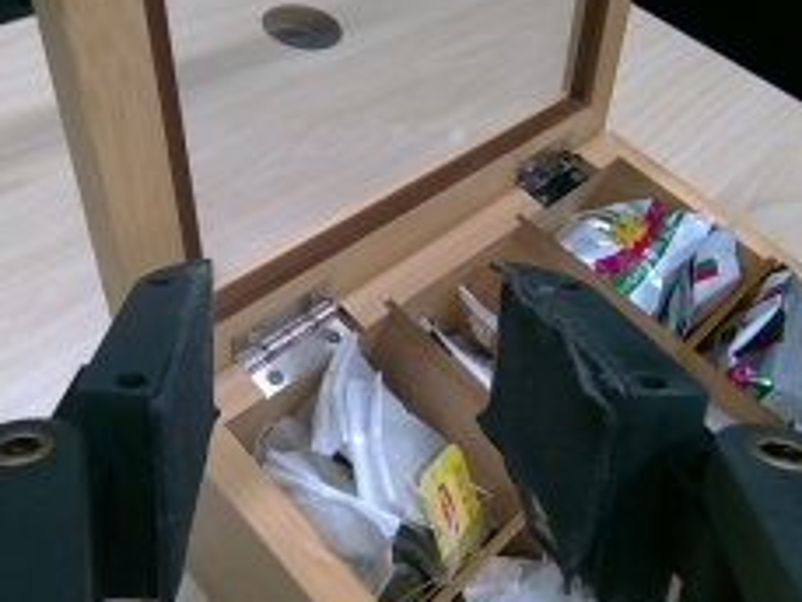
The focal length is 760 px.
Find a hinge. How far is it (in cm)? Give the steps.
Pixel: (285, 348)
Edges: (277, 315), (312, 368)
Span in pixels = √((312 - 277)² + (368 - 315)²) = 64 px
Actual span ≈ 1.8 cm
Distance = focal length × actual span / span in pixels = 760 × 1.8 / 64 = 21.4 cm
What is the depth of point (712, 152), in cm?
44.9
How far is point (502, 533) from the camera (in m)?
0.19
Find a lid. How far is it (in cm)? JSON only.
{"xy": [379, 50], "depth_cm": 21.7}
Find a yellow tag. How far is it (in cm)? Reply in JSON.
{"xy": [450, 505], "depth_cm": 21.1}
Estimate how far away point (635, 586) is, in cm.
7.9
